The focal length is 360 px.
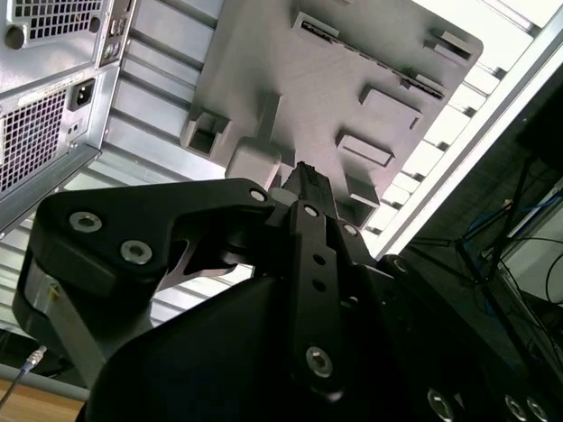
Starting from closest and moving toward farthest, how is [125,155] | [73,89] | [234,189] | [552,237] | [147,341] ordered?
[147,341] → [234,189] → [73,89] → [125,155] → [552,237]

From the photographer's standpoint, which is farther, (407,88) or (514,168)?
(514,168)

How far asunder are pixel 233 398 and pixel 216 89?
0.32 m

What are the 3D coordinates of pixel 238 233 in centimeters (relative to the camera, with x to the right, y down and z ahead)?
(-1.4, 0.7, 11.5)

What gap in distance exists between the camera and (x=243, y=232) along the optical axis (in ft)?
0.38

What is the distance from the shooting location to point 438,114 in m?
0.34

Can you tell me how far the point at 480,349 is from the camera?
0.296 ft

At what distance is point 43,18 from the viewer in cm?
19.1

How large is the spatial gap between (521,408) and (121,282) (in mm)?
87

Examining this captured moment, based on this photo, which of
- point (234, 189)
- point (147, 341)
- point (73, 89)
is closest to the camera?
point (147, 341)

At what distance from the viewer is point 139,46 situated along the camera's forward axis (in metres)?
0.32

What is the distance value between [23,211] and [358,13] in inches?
12.12

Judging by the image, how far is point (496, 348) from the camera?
1.75 metres

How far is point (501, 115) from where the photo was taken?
340 millimetres

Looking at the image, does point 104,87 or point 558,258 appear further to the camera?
point 558,258

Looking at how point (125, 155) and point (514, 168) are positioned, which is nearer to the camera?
point (125, 155)

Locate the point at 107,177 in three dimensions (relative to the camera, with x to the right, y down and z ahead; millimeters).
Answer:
(-193, -38, 394)

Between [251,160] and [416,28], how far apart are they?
19.8 cm

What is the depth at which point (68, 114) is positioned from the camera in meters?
0.30

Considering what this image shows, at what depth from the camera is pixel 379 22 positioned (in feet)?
0.97

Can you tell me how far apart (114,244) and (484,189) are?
144.9 cm

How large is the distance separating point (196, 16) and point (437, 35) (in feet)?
0.68

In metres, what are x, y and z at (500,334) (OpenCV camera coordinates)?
(1.042, 0.591, 1.685)
